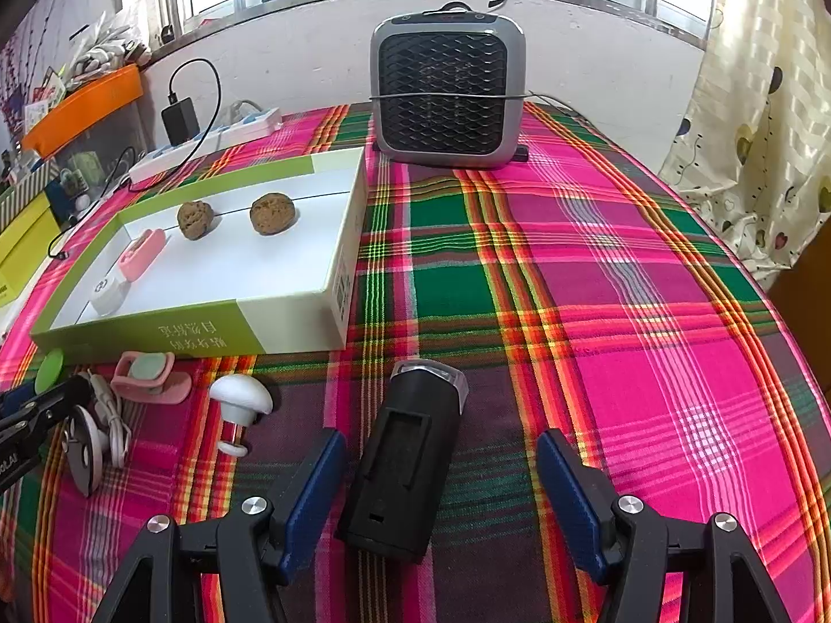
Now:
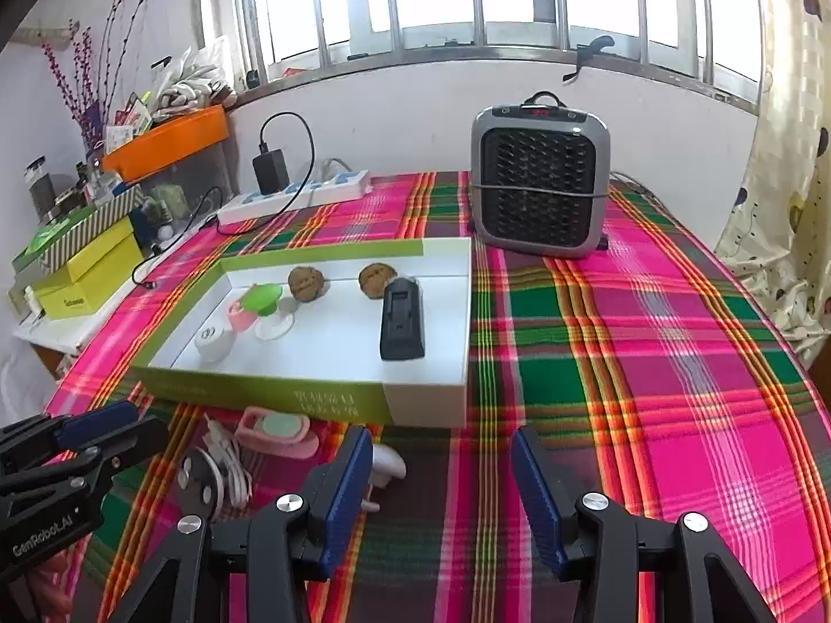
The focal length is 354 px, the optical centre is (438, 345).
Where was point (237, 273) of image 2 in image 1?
[135, 223]
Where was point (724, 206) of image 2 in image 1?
[665, 137]
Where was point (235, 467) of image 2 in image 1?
[114, 423]
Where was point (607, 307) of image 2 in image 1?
[524, 213]
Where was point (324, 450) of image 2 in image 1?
[197, 392]
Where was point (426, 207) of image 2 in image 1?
[333, 134]
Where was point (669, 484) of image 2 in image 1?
[607, 409]
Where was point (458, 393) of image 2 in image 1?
[324, 303]
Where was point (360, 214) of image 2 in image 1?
[265, 149]
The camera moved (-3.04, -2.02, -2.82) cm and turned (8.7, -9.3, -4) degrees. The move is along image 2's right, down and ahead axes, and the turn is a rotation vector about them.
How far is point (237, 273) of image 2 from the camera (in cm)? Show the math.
Match in image 1: (135, 223)
Lens distortion: too large to triangulate
Estimated depth ≈ 29.5 cm
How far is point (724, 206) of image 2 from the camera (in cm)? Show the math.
Match in image 1: (665, 137)
Lens distortion: too large to triangulate
Estimated depth ≈ 48.2 cm
